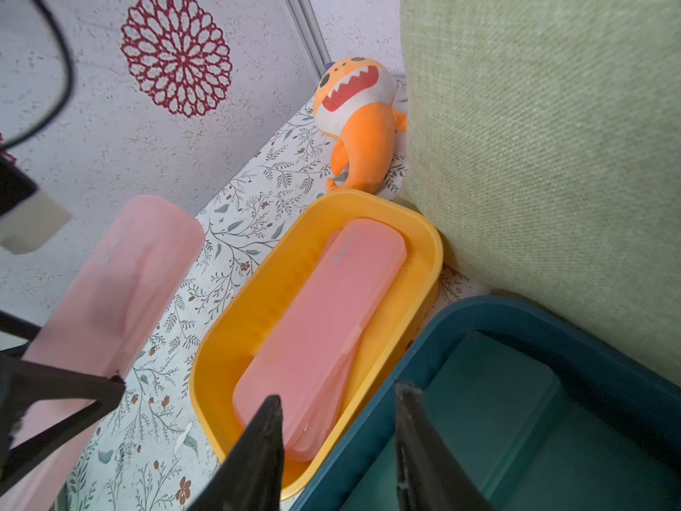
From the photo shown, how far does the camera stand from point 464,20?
5.19 inches

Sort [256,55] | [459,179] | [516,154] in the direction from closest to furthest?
[516,154], [459,179], [256,55]

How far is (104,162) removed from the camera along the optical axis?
471 millimetres

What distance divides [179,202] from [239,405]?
0.46 meters

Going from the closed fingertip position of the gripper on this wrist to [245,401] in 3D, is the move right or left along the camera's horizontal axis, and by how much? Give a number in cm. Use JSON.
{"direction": "left", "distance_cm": 8.2}

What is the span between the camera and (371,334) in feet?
0.92

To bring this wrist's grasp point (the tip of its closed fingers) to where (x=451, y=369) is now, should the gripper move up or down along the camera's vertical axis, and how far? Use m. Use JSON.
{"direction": "down", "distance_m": 0.030}

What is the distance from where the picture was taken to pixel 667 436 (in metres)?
0.16

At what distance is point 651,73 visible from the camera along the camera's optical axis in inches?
3.60

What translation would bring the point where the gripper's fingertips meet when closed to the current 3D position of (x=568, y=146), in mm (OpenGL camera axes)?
(96, 92, -23)

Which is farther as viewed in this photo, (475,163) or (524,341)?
(524,341)

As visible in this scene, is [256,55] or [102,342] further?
[256,55]

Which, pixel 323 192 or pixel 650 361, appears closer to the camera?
pixel 650 361

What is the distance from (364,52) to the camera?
551 mm

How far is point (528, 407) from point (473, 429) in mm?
35

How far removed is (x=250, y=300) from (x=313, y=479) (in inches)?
6.50

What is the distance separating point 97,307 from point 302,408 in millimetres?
164

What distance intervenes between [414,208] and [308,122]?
353 millimetres

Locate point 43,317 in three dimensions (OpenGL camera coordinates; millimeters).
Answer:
(-534, -104, -507)

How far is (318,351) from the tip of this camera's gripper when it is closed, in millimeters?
157

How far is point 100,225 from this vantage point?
507 millimetres

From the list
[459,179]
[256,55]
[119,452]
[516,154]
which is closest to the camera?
[516,154]

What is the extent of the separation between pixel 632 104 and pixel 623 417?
0.17 metres

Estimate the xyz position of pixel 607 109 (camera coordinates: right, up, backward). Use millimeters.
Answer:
(97, 50, -104)

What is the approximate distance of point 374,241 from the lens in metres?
0.28

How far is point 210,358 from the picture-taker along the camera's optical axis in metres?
0.28

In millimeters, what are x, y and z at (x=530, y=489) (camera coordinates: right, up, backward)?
(116, -134, -178)
